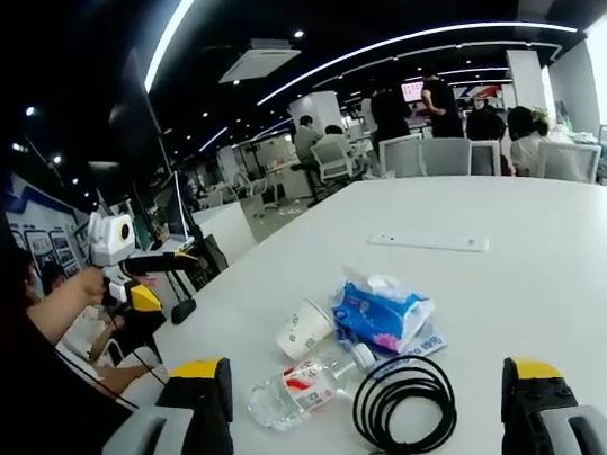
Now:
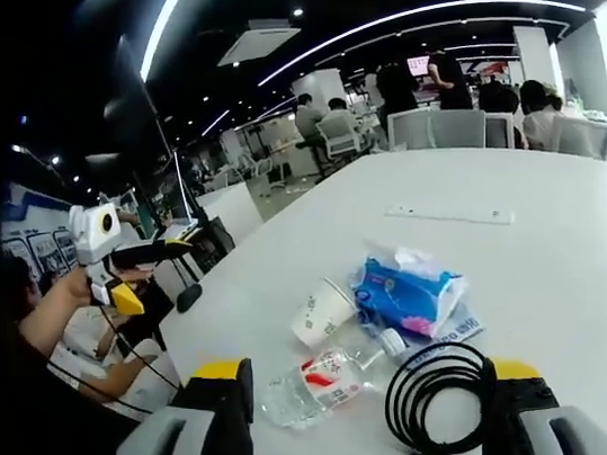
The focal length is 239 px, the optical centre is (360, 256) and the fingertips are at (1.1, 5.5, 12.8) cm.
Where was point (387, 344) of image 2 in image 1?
[358, 357]
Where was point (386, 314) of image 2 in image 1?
[360, 332]
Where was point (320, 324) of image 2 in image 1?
[302, 339]
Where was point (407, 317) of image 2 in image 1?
[377, 334]
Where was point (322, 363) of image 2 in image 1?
[302, 371]
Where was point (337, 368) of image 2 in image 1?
[313, 375]
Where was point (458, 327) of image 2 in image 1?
[423, 343]
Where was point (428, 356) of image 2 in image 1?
[394, 367]
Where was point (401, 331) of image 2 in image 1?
[372, 346]
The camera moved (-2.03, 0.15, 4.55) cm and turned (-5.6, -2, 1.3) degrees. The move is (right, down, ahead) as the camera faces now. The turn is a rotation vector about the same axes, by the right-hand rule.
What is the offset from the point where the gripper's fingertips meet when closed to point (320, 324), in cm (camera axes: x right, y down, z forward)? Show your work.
Same point in image 1: (302, 339)
Lens distortion: too large to triangulate
Depth ≈ 29.8 cm
Right of the camera ≈ -5.2 cm
Down from the camera ≈ 8.9 cm
Offset = (right, down, depth) - fingertips = (-5.2, 8.9, 29.8) - (1.1, 5.5, 12.8) = (-6.3, 3.4, 17.0) cm
If I closed now, would that point be between the fingertips? no
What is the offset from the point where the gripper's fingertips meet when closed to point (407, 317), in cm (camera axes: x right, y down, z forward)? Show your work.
Same point in image 1: (377, 334)
Lens distortion: small
Corrected for the turn = (377, 334) rotated by (5.6, 2, -1.3) degrees = (386, 309)
Shift in x = 386 - 407 = -21 px
Pixels from centre = 386 - 360 = 26 px
Depth = (focal length * move right - pixels from centre * move ahead) / shift = (239 * (-2.03) - 26 * 4.55) / (-21) = (-485.17 - 118.3) / (-21) = -603.47 / (-21) = 28.7 cm
Right of the camera ≈ 5.8 cm
Down from the camera ≈ 7.5 cm
Offset = (right, down, depth) - fingertips = (5.8, 7.5, 28.7) - (1.1, 5.5, 12.8) = (4.7, 2.0, 15.9) cm
If I closed now, would that point be between the fingertips? no
